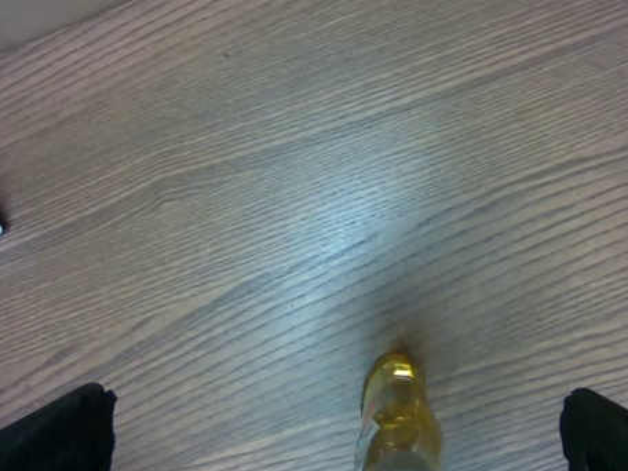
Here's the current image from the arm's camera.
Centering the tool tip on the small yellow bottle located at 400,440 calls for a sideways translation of 2.3 centimetres to the right.
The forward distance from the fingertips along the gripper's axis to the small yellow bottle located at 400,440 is 7.3 centimetres.
